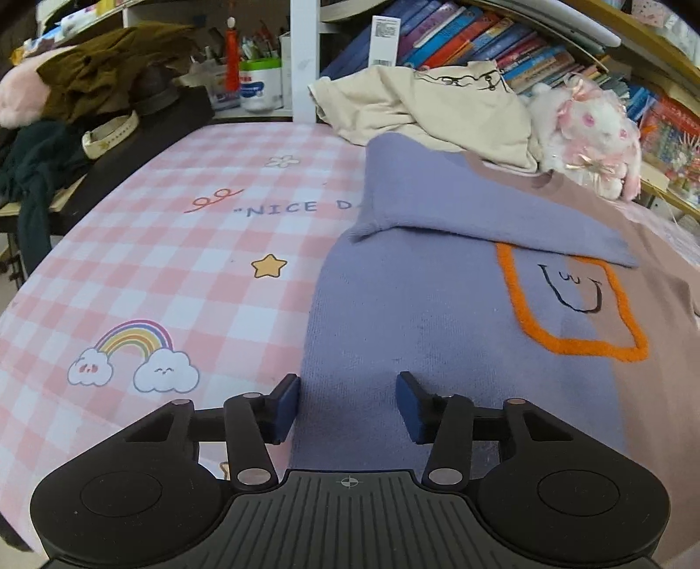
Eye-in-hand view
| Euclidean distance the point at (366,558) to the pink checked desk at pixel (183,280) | 22.5 centimetres. |
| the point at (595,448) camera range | 5.8 centimetres. |
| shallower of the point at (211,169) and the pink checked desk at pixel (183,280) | The pink checked desk at pixel (183,280). |
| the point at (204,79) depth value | 50.1 centimetres. |
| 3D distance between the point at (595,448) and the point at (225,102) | 70.6 centimetres. |
